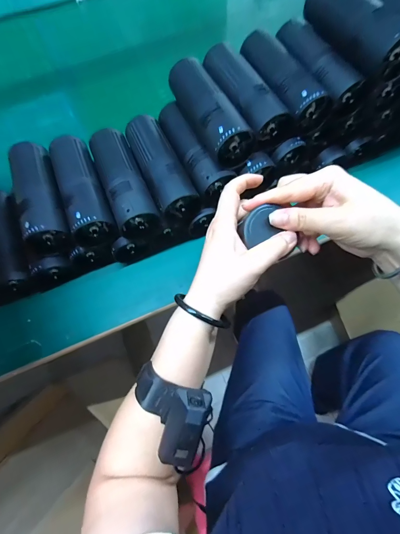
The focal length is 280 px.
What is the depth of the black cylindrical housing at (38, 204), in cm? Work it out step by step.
Edges: (26, 141), (49, 253)
Real size ~ 15.7 cm
Size in pixels = sqrt((49 - 26)**2 + (253 - 141)**2) = 114 px
Depth = focal length * real size / size in pixels = 280 * 15.7 / 114 = 38.6 cm
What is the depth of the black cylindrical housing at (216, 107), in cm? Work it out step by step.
Edges: (173, 67), (245, 161)
Real size ~ 15.5 cm
Size in pixels = sqrt((245 - 173)**2 + (161 - 67)**2) = 118 px
Depth = focal length * real size / size in pixels = 280 * 15.5 / 118 = 36.8 cm
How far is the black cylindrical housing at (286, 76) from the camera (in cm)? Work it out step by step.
Edges: (252, 32), (321, 122)
Real size ~ 15.5 cm
Size in pixels = sqrt((321 - 252)**2 + (122 - 32)**2) = 113 px
Depth = focal length * real size / size in pixels = 280 * 15.5 / 113 = 38.4 cm
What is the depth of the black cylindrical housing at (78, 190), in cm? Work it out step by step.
Edges: (59, 137), (99, 244)
Real size ~ 15.7 cm
Size in pixels = sqrt((99 - 59)**2 + (244 - 137)**2) = 114 px
Depth = focal length * real size / size in pixels = 280 * 15.7 / 114 = 38.6 cm
